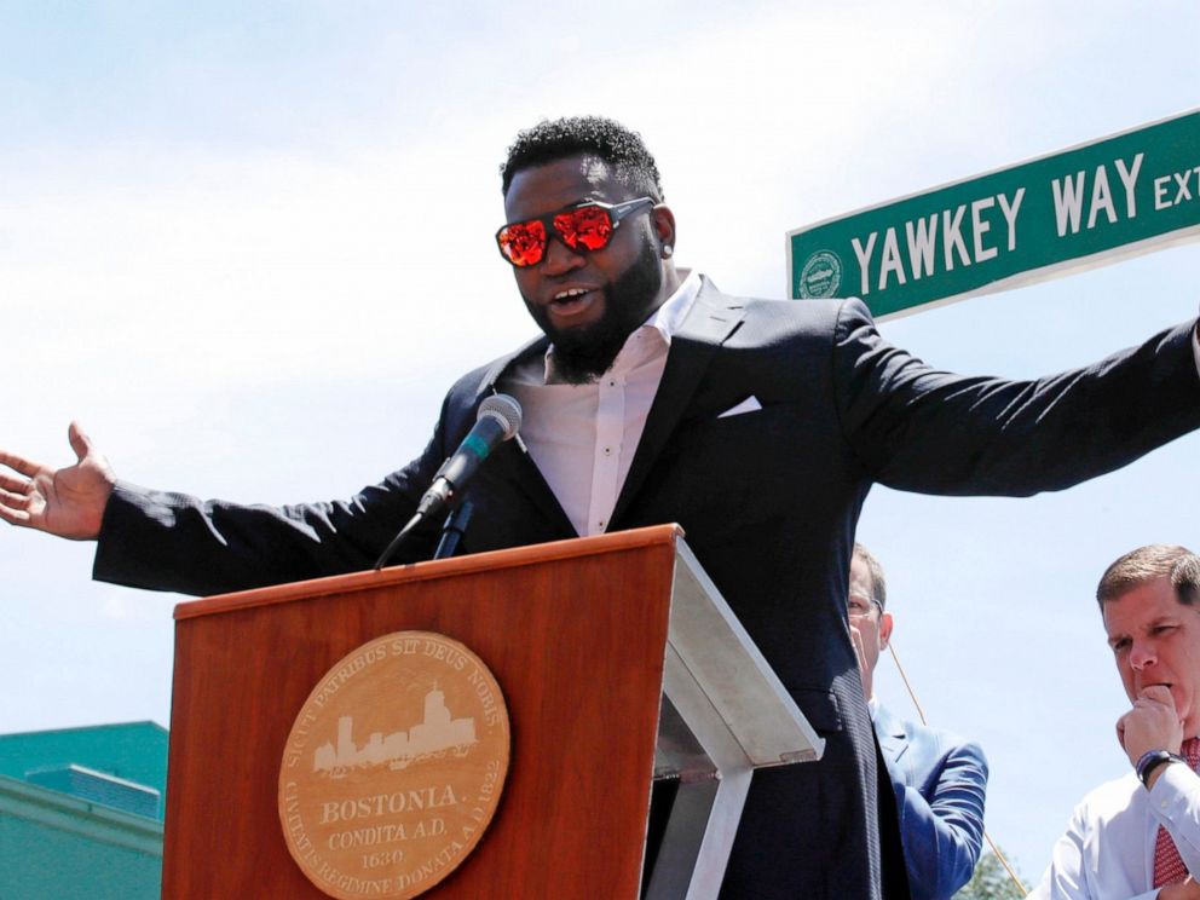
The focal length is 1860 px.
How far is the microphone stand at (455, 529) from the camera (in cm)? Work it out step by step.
Opposite edges: (466, 498), (441, 559)
True size parallel to the image plane ≈ 10.0 cm
Size in pixels = √((466 - 441)² + (559 - 498)²) = 66 px
Distance from the camera = focal length × true size / size in pixels = 1860 × 10.0 / 66 = 281.8 cm
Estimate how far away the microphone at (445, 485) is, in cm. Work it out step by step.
Opposite edges: (497, 393), (380, 569)
True size parallel to the image plane ≈ 33.0 cm
Size in pixels = √((497 - 380)² + (569 - 393)²) = 211 px
Distance from the camera = focal length × true size / size in pixels = 1860 × 33.0 / 211 = 290.9 cm
